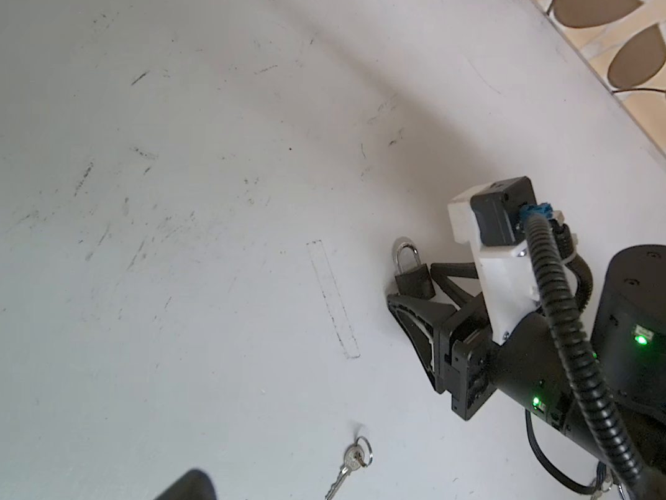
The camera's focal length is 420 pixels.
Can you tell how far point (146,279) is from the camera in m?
As far as I can tell, point (146,279) is 0.282 meters from the camera.
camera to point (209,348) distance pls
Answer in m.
Measured from the camera, point (209,348) is 0.289 meters away.
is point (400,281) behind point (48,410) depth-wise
yes
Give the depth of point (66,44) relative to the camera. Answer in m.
From the lens, point (66,44) is about 0.285 meters away.
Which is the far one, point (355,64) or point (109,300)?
Out of point (355,64) and point (109,300), the one further from the camera is point (355,64).
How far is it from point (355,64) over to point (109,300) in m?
Point (109,300) lies at a distance from point (355,64) of about 0.243 meters.
